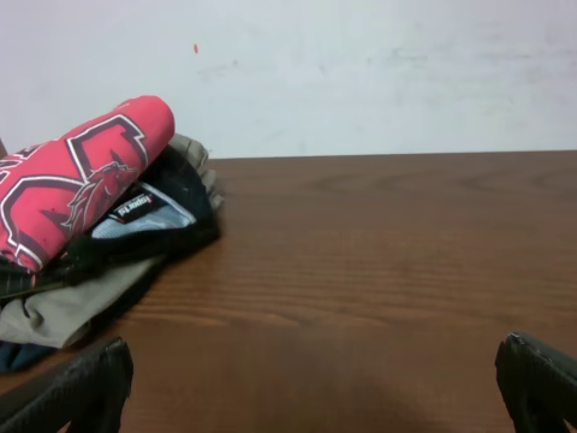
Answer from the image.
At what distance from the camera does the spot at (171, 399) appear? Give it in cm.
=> 27 cm.
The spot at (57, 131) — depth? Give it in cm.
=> 65 cm.
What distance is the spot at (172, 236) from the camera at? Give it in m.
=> 0.38 m.
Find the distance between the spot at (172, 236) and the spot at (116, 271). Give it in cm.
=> 6 cm.
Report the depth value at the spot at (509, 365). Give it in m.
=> 0.09 m.
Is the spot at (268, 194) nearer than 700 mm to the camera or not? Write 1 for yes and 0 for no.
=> 1
